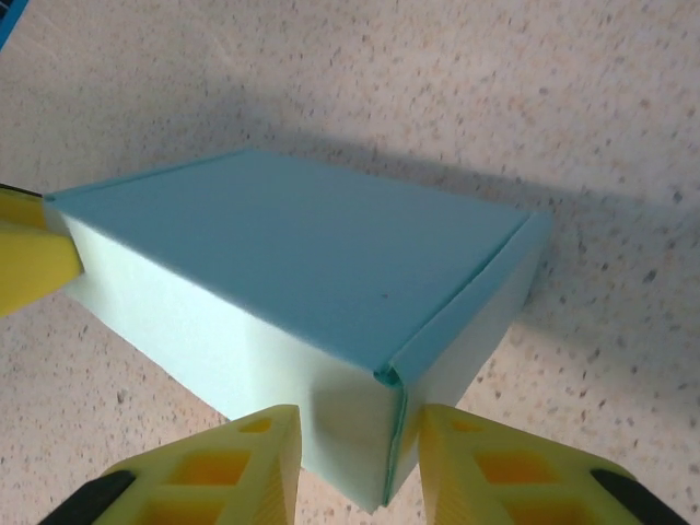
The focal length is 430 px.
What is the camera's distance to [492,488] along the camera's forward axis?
0.059 meters

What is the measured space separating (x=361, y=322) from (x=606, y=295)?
11.4cm

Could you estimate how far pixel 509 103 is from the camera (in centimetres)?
19.7

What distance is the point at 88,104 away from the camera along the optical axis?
37.1cm

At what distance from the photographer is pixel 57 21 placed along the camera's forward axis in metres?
0.450

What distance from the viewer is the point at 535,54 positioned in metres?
0.197

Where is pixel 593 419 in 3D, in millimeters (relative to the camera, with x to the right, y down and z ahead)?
(85, 54, 149)

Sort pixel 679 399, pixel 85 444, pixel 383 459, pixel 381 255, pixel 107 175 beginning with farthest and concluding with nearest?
1. pixel 107 175
2. pixel 85 444
3. pixel 679 399
4. pixel 381 255
5. pixel 383 459

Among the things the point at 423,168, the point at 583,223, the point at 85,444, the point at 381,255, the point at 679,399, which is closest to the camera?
the point at 381,255

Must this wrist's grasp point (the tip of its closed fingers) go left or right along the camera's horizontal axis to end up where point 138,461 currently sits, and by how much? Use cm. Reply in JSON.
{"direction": "left", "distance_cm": 3.5}

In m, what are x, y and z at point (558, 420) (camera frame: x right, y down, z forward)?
(0.075, 0.056, 0.154)

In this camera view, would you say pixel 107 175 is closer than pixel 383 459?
No

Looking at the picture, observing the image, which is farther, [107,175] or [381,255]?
[107,175]

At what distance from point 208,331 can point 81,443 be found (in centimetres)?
21.6

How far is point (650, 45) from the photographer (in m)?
0.176

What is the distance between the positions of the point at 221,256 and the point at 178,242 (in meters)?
0.016

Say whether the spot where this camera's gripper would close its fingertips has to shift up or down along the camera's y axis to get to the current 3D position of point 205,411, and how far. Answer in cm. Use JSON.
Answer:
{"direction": "down", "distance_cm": 4.2}

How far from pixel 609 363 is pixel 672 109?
4.03 inches

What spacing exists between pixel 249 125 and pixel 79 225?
0.520 ft

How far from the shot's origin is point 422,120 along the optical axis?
0.214 metres

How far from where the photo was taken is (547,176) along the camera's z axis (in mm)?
180

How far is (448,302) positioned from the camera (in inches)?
3.97

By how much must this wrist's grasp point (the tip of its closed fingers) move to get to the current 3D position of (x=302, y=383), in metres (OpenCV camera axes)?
(-0.012, -0.009, 0.001)

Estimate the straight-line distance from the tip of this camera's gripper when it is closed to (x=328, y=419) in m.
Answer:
0.007

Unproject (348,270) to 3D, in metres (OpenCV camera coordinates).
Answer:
(-0.001, 0.001, 0.111)

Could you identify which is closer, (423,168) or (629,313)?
(629,313)

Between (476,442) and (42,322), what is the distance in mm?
345
